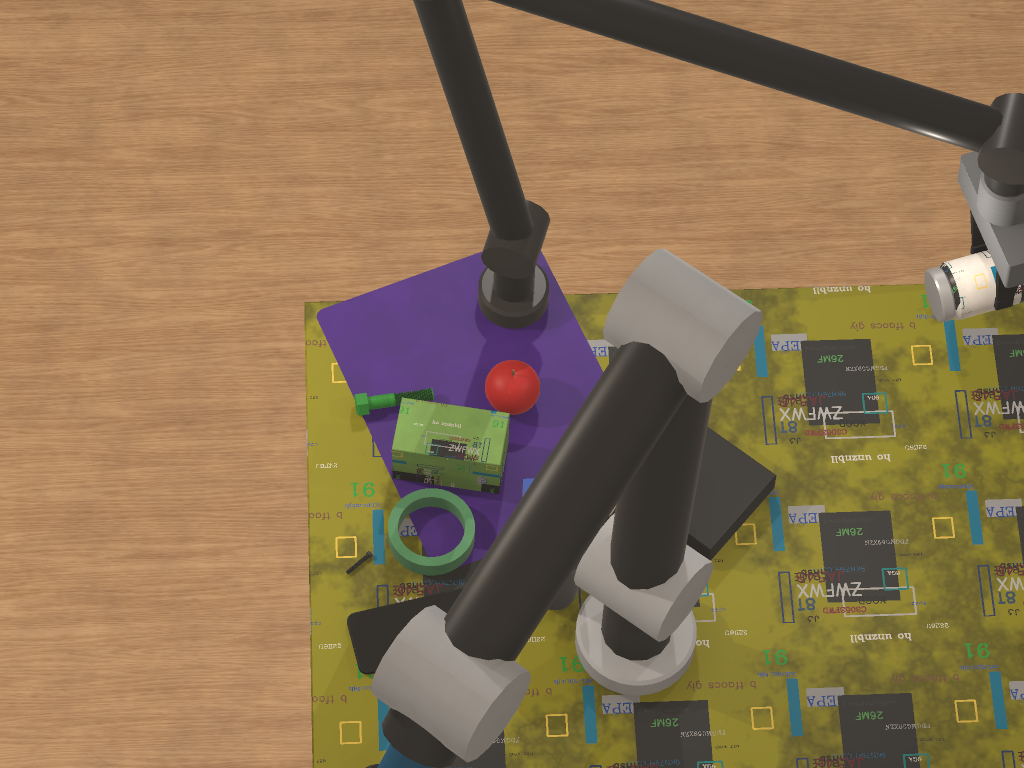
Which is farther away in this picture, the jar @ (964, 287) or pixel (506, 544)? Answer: the jar @ (964, 287)
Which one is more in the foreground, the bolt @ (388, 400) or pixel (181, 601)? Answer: the bolt @ (388, 400)
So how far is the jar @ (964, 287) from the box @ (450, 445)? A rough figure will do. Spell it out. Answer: two feet
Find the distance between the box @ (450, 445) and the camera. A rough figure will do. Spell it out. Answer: twelve feet
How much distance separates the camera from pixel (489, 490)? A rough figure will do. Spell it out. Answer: twelve feet
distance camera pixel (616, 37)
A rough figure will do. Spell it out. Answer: eleven feet
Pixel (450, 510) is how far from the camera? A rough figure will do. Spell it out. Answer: twelve feet
